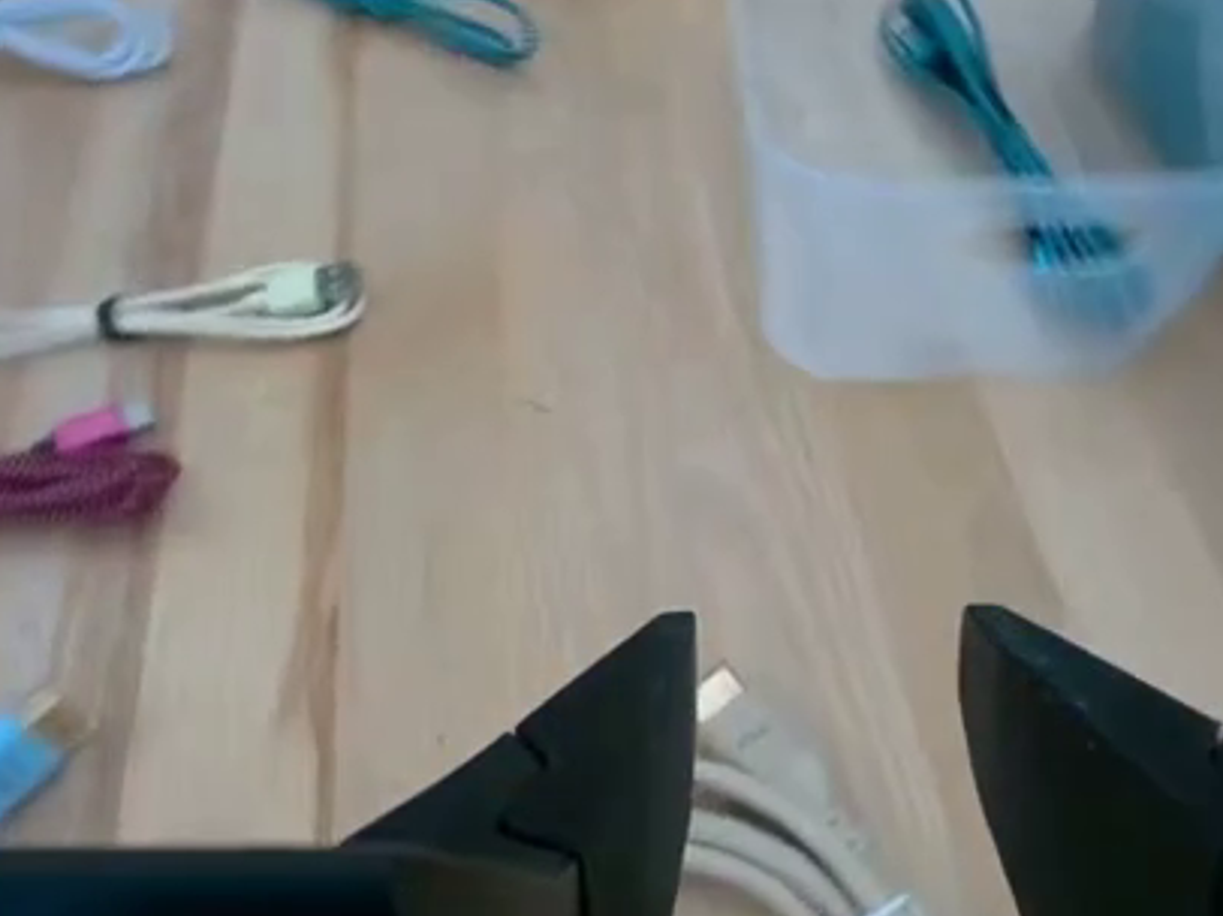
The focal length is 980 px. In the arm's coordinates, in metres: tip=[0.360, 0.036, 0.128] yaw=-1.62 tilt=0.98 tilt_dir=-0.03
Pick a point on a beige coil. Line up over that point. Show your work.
Beige coil: pixel (787, 818)
Spot straight below the gripper: (793, 903)
Error right in the image ≈ -0.001 m
Error up in the image ≈ 0.019 m
Image right, in the arm's axes = (cos(yaw), sin(yaw)) = (cos(-1.62), sin(-1.62)) = (-0.049, -0.999)
Image up, in the arm's axes = (-sin(yaw), cos(yaw)) = (0.999, -0.049)
Move = error right * image right + error up * image up = -0.001 * (-0.049, -0.999) + 0.019 * (0.999, -0.049) = (0.019, 0.000) m
Target = tip + move = (0.360, 0.036) + (0.019, 0.000) = (0.379, 0.036) m
Length of the move = sqrt(0.019^2 + 0.000^2) = 0.019 m
Already lined up (within 0.02 m)? 0.019 < 0.02, so yes
